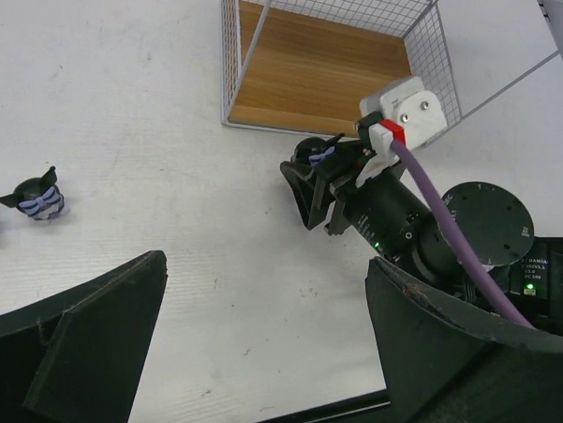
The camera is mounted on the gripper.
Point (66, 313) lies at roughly 8.3 cm from the camera.
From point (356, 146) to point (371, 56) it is 29.2 cm.
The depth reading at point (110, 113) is 39.8 cm.
